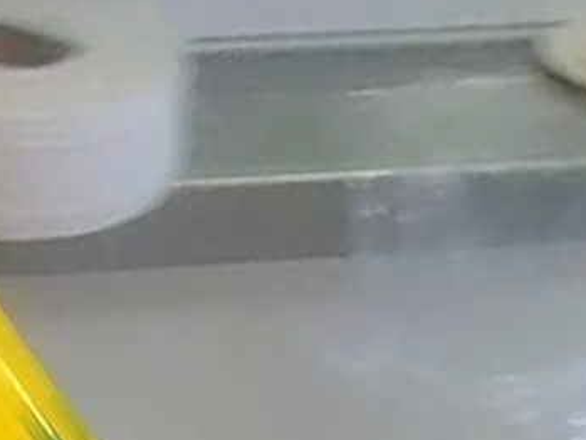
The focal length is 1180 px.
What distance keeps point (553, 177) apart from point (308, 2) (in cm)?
24.3

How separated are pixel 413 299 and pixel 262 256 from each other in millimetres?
128

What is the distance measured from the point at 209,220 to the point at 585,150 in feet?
0.97

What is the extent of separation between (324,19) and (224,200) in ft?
0.81

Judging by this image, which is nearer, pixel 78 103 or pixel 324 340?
pixel 78 103

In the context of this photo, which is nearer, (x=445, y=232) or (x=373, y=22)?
(x=445, y=232)

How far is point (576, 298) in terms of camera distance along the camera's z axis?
929 mm

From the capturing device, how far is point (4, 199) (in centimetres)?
70.4

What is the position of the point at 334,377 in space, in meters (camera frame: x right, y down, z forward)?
(0.031, 0.121, 0.924)

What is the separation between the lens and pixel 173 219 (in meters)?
0.79

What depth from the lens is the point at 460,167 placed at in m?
0.87

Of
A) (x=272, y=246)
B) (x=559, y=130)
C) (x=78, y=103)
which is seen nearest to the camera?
(x=78, y=103)

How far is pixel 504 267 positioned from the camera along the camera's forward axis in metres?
0.91

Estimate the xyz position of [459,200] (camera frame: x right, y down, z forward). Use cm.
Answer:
(11.6, -1.4, 87.5)

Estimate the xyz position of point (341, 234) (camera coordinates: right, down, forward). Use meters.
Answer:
(0.033, 0.010, 0.859)

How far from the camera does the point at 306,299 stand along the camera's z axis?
88.0cm

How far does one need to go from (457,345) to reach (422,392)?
47mm

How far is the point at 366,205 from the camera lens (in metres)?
0.85

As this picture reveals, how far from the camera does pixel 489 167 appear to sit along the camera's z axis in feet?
2.88

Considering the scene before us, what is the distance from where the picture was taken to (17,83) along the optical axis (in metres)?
0.73

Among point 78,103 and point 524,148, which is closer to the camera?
point 78,103

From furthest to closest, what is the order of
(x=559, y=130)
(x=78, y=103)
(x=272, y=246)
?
(x=559, y=130) → (x=272, y=246) → (x=78, y=103)

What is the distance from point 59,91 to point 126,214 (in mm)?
89
